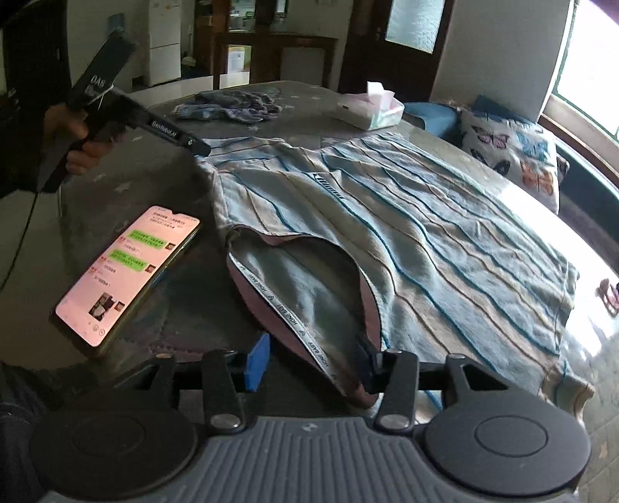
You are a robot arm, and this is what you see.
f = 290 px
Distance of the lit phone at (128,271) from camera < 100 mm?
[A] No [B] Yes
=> [A] No
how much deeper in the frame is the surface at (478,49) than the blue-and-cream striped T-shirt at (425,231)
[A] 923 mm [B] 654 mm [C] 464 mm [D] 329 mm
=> [A] 923 mm
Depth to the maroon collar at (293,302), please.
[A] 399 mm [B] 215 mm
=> [B] 215 mm
